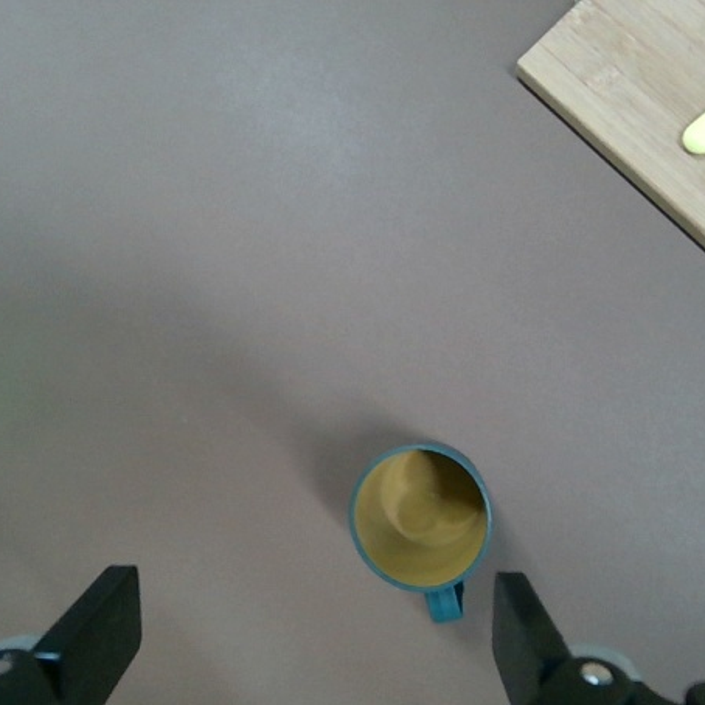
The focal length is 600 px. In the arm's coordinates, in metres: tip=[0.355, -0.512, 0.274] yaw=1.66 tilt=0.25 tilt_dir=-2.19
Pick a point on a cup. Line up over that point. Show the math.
Cup: pixel (421, 510)
Spot straight below the gripper: (415, 489)
Gap right in the picture: about 0.005 m
Gap up in the picture: about -0.014 m
Picture right, in the arm's axes = (cos(yaw), sin(yaw)) = (cos(1.66), sin(1.66)) = (-0.089, 0.996)
Picture up, in the arm's axes = (-sin(yaw), cos(yaw)) = (-0.996, -0.089)
Move = gap right * picture right + gap up * picture up = 0.005 * (-0.089, 0.996) + (-0.014) * (-0.996, -0.089) = (0.013, 0.006) m
Goal = tip + move = (0.355, -0.512) + (0.013, 0.006) = (0.368, -0.506) m
Length of the move = sqrt(0.013^2 + 0.006^2) = 0.014 m
Lined up before the move (within 0.02 m)? 0.014 < 0.02, so yes
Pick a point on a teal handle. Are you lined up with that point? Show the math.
Teal handle: pixel (441, 601)
Spot straight below the gripper: (415, 489)
Gap right in the picture: about 0.021 m
Gap up in the picture: about -0.056 m
Picture right, in the arm's axes = (cos(yaw), sin(yaw)) = (cos(1.66), sin(1.66)) = (-0.089, 0.996)
Picture up, in the arm's axes = (-sin(yaw), cos(yaw)) = (-0.996, -0.089)
Move = gap right * picture right + gap up * picture up = 0.021 * (-0.089, 0.996) + (-0.056) * (-0.996, -0.089) = (0.054, 0.026) m
Goal = tip + move = (0.355, -0.512) + (0.054, 0.026) = (0.409, -0.486) m
Length of the move = sqrt(0.054^2 + 0.026^2) = 0.060 m
Lined up (within 0.02 m)? 0.060 >= 0.02, so no
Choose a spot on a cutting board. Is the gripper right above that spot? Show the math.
Cutting board: pixel (628, 67)
Spot straight below the gripper: (415, 489)
Gap right in the picture: about 0.155 m
Gap up in the picture: about 0.290 m
Picture right, in the arm's axes = (cos(yaw), sin(yaw)) = (cos(1.66), sin(1.66)) = (-0.089, 0.996)
Picture up, in the arm's axes = (-sin(yaw), cos(yaw)) = (-0.996, -0.089)
Move = gap right * picture right + gap up * picture up = 0.155 * (-0.089, 0.996) + 0.290 * (-0.996, -0.089) = (-0.303, 0.129) m
Goal = tip + move = (0.355, -0.512) + (-0.303, 0.129) = (0.052, -0.383) m
Length of the move = sqrt((-0.303)^2 + 0.129^2) = 0.329 m
Lined up (within 0.02 m)? 0.329 >= 0.02, so no
